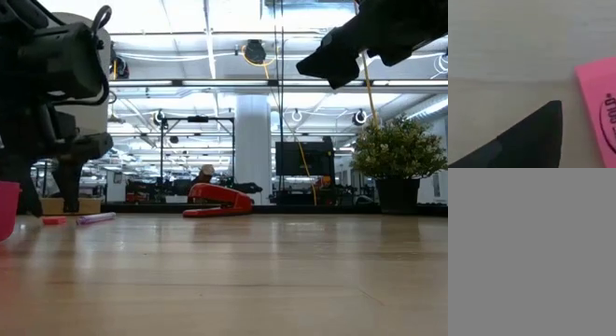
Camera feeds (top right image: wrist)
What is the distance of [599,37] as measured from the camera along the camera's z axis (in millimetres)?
120

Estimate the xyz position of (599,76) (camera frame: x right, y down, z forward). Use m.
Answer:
(0.026, -0.003, 0.113)

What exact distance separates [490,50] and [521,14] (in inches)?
0.77

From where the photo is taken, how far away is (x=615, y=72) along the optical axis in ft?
0.368

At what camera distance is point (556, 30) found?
12.2cm

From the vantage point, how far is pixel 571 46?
0.121 m

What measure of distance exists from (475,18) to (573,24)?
4.0 cm

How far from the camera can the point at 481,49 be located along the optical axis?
12.5 cm

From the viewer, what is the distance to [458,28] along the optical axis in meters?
0.127

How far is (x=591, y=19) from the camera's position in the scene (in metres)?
0.121

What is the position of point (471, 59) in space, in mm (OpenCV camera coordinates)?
(-23, -10, 126)

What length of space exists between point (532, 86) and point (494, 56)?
20 mm

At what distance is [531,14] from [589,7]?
0.97 inches

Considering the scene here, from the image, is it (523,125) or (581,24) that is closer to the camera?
(523,125)

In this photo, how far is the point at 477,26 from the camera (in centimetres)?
12.6

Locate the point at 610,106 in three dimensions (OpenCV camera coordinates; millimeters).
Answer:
(31, 9, 112)

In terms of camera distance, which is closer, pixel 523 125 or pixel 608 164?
pixel 523 125

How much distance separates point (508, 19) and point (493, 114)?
0.039 meters

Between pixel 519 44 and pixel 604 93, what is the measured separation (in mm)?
40

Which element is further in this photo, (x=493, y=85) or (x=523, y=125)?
(x=493, y=85)

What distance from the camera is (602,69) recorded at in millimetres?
114
